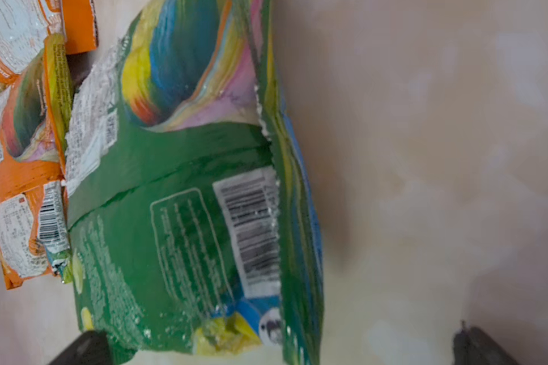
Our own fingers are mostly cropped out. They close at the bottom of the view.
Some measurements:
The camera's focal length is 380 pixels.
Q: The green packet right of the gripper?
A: No
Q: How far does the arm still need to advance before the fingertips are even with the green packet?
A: Close to 2.2 cm.
